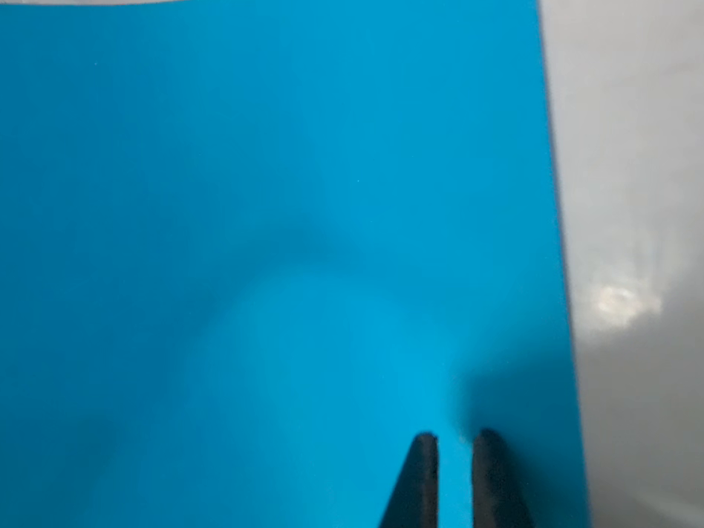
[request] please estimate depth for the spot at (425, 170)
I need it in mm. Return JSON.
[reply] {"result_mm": 81}
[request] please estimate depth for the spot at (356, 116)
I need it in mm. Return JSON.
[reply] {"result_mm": 90}
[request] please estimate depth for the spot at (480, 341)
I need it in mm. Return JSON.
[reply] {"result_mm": 86}
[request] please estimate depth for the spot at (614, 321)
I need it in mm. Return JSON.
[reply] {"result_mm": 62}
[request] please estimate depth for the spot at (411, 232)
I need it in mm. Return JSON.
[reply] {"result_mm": 90}
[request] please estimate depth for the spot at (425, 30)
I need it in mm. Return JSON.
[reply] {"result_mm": 68}
